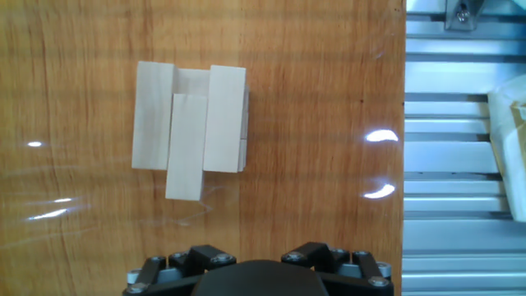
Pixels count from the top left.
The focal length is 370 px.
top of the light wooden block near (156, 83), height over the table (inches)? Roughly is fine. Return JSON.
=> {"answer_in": 4}
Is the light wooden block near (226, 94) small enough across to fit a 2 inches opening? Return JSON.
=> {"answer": true}
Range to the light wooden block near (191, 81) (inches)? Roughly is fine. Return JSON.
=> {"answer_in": 11}
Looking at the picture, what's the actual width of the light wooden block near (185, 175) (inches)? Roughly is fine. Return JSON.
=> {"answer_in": 1}
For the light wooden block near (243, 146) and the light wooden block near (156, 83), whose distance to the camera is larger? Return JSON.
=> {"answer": "light wooden block near (243, 146)"}
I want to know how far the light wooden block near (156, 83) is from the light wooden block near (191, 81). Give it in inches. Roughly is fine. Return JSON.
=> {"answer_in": 1}
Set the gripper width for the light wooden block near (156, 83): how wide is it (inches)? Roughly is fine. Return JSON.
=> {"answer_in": 1}
